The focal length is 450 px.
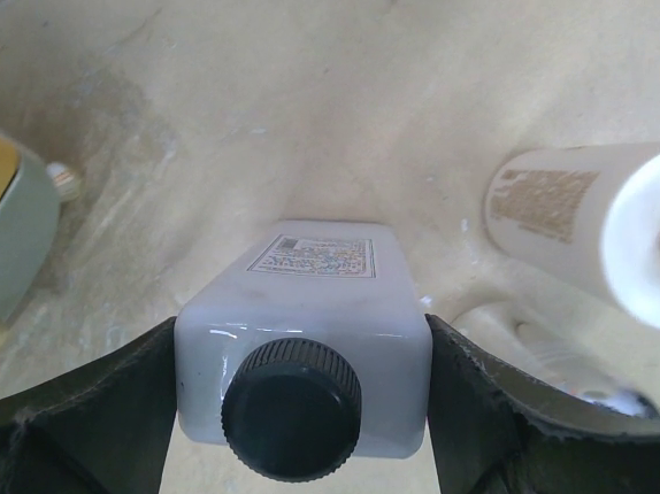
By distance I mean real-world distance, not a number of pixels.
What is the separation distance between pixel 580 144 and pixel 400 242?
0.125 meters

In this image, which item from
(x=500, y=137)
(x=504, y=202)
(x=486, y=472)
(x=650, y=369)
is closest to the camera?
(x=486, y=472)

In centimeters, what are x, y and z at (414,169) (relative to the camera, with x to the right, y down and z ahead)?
(5.2, -4.8, 27.7)

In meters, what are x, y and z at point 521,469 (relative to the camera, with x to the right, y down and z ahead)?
(0.030, 0.035, 0.070)

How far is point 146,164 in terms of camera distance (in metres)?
0.277

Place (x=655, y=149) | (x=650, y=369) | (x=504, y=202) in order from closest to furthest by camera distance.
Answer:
1. (x=655, y=149)
2. (x=504, y=202)
3. (x=650, y=369)

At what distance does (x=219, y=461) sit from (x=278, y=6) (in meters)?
0.301

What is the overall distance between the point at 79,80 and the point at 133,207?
0.081 meters

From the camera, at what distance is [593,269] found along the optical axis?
0.164 metres

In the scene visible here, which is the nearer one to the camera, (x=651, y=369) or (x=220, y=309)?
(x=220, y=309)

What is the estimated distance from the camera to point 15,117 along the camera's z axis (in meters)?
0.271

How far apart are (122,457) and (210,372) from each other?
0.033 m

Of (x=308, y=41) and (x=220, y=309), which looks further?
(x=308, y=41)

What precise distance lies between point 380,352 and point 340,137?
7.12 inches

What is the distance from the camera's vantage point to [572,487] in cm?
5.7

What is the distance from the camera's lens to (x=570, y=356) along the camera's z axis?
0.204m

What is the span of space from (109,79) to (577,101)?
0.283 metres

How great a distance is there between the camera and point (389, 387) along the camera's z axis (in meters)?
0.121

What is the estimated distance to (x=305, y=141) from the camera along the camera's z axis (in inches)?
10.79

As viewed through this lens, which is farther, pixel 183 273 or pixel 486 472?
pixel 183 273

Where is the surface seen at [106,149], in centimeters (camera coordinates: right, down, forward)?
(-13.8, -6.0, 27.5)

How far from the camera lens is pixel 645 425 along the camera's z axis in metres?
0.060

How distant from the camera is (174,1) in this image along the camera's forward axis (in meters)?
0.260
